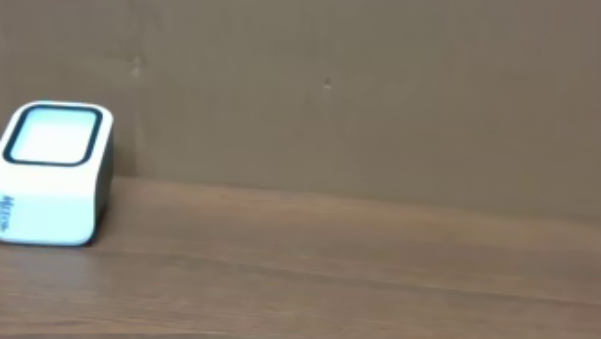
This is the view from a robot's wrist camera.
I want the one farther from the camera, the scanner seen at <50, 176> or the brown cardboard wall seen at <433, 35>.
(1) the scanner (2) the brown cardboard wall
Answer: (2)
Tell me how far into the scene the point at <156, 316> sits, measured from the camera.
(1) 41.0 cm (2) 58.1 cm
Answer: (1)
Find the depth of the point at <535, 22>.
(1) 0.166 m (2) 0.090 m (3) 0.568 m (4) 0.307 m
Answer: (3)
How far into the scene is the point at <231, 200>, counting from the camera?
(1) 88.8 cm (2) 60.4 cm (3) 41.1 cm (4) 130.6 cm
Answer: (2)
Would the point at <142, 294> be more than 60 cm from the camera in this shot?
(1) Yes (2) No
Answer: (2)
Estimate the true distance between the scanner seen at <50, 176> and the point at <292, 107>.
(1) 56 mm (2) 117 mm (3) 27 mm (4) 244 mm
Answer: (4)
